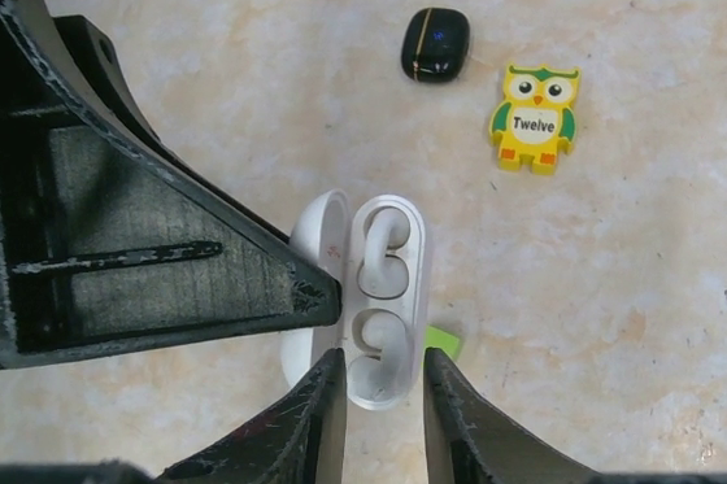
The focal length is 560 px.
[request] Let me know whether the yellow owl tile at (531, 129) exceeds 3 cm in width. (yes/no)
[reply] Yes
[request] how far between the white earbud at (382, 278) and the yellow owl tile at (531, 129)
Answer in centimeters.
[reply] 23.2
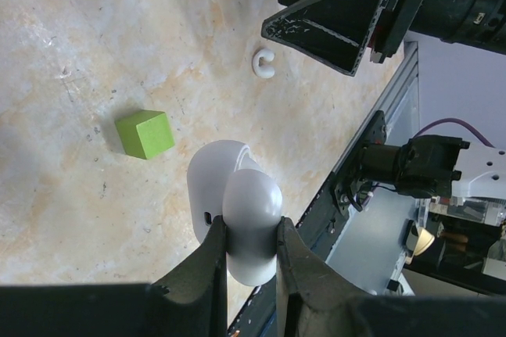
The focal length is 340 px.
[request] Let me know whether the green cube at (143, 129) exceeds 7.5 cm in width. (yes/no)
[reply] No
